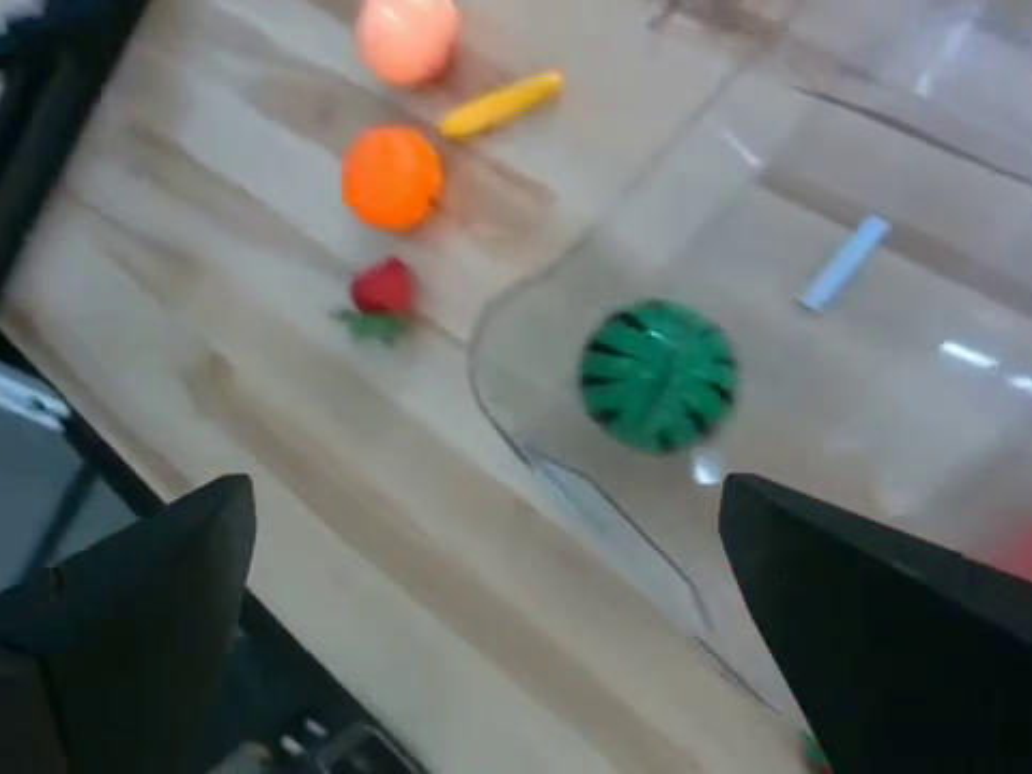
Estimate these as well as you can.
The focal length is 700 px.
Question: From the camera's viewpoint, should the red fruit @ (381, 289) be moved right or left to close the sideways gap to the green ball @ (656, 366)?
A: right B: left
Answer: A

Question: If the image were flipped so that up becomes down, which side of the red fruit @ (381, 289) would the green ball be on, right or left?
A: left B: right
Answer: B

